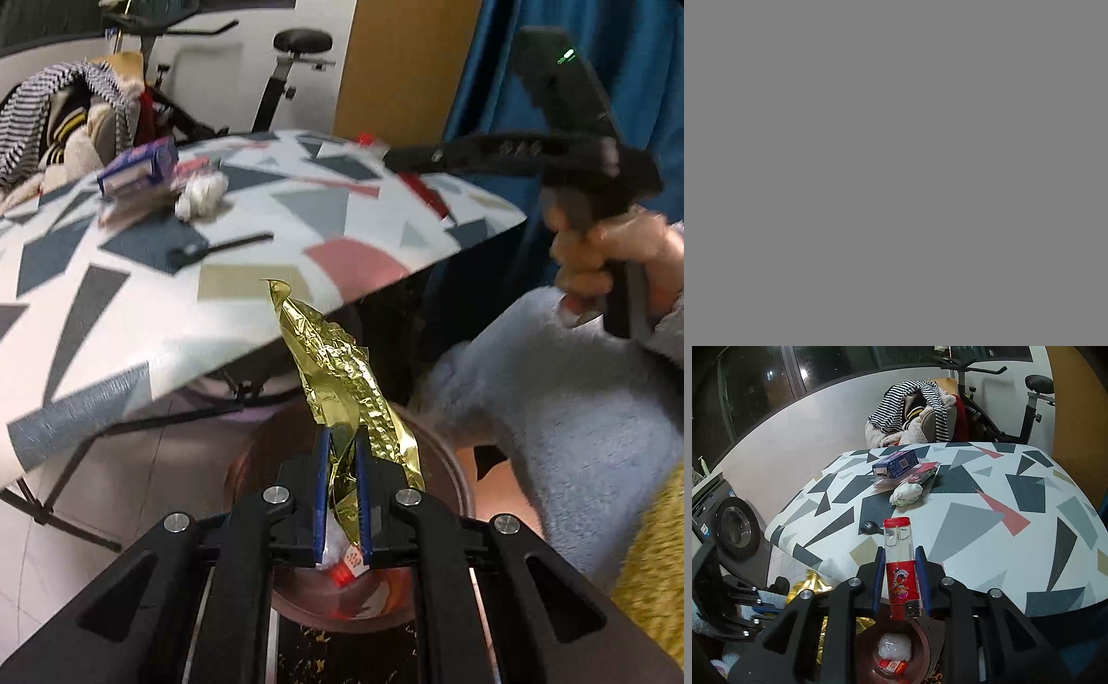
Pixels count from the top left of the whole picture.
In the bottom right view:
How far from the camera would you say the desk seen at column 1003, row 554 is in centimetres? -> 18.9 cm, roughly.
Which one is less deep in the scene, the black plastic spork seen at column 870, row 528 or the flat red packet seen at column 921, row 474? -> The black plastic spork is closest.
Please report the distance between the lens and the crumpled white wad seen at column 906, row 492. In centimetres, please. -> 30.1 cm, roughly.
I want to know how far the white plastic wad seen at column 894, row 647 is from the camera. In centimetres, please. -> 37.7 cm from the camera.
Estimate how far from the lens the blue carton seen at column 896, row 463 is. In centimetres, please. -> I'd estimate 33.9 cm.
